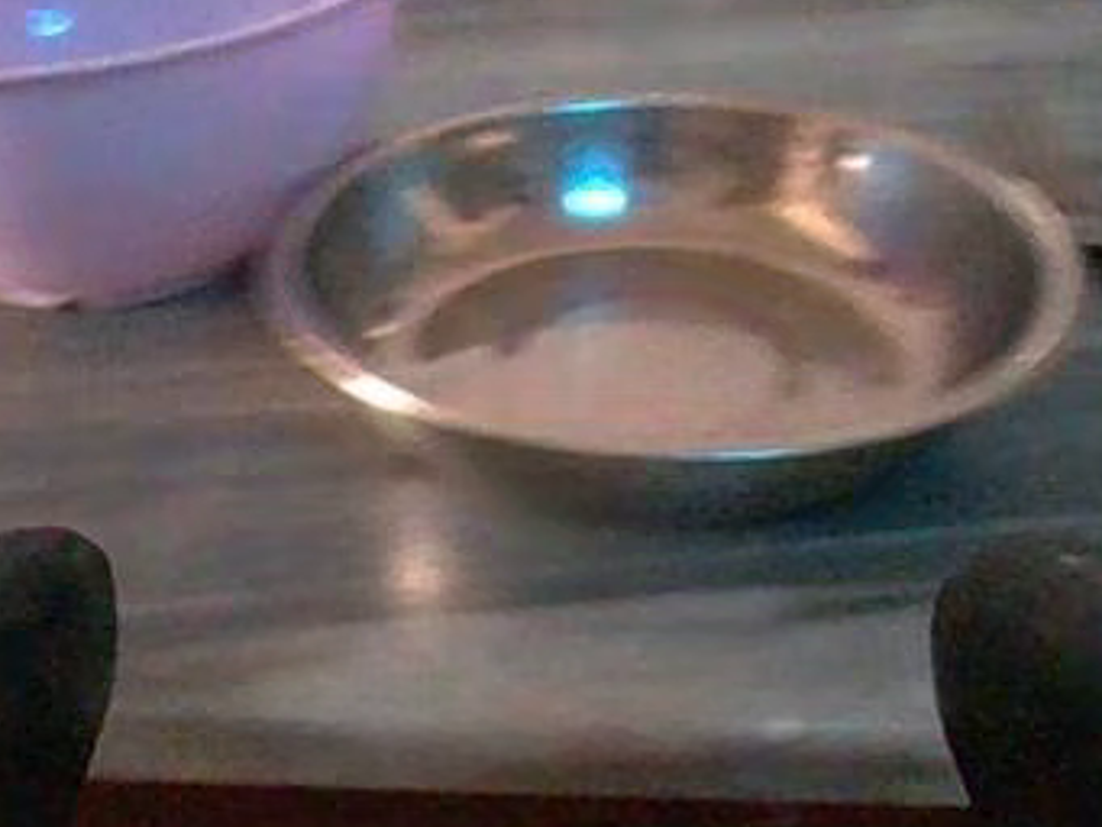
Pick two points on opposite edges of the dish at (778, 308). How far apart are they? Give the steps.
Real span ~ 13.8 cm
Opposite edges: (266, 308), (1077, 308)
Apparent span = 1077 - 266 = 811 px
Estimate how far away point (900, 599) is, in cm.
20.7
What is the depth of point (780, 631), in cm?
20.3
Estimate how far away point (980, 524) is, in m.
0.22
